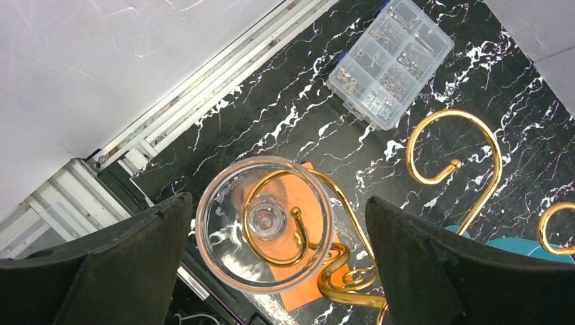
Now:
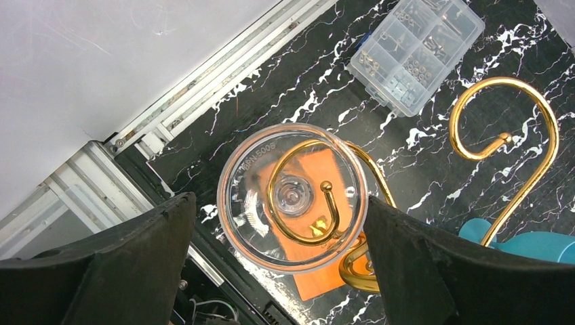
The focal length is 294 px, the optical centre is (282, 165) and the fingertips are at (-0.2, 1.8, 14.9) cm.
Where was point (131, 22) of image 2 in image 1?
[112, 47]
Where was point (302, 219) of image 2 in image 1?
[274, 243]
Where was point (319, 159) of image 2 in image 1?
[292, 183]
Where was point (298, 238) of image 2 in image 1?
[271, 261]
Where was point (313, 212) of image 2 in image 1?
[286, 235]
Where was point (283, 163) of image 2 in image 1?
[256, 191]
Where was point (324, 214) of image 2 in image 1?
[296, 236]
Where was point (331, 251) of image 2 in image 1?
[304, 270]
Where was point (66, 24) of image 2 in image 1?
[48, 53]
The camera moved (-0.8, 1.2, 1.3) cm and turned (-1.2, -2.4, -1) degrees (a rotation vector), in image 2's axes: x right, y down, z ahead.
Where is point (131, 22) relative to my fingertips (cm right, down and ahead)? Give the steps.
Same point in image 1: (112, 47)
Lens distortion: small
Without the rotation = (112, 47) rotated by (1.2, 2.4, 1) degrees = (129, 40)
Shift in y = 40 - 22 = 18 px
Pixels from centre = 40 - 165 = -125 px
Depth = (focal length * move down - pixels from centre * move ahead) / shift = (294 * 1.2 - (-125) * 1.3) / 18 = (352.8 - (-162.5)) / 18 = 515.3 / 18 = 28.6 cm
Right of the camera ~ -14.9 cm
Down from the camera ~ -14.1 cm
Offset = (right, down, depth) - fingertips = (-14.9, -14.1, 28.6) - (-0.2, 1.8, 14.9) = (-14.7, -15.9, 13.7) cm
Is that point where the fingertips would close? no
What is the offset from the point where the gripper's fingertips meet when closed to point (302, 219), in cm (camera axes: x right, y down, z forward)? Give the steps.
Same point in image 1: (274, 243)
Lens distortion: small
Without the rotation = (274, 243) rotated by (1.2, 2.4, 1) degrees = (285, 236)
Shift in x = 285 - 302 = -17 px
Pixels from centre = 285 - 282 = 3 px
Depth = (focal length * move right - pixels from centre * move ahead) / shift = (294 * (-0.8) - 3 * 1.3) / (-17) = (-235.2 - 3.9) / (-17) = -239.1 / (-17) = 14.1 cm
Right of the camera = (x - centre x) * depth / focal length = (302 - 282) * 14.1 / 294 = 1.0 cm
Down from the camera = (y - centre y) * depth / focal length = (219 - 165) * 14.1 / 294 = 2.6 cm
Offset = (right, down, depth) - fingertips = (1.0, 2.6, 14.1) - (-0.2, 1.8, 14.9) = (1.2, 0.8, -0.8) cm
Is that point where the fingertips would close? yes
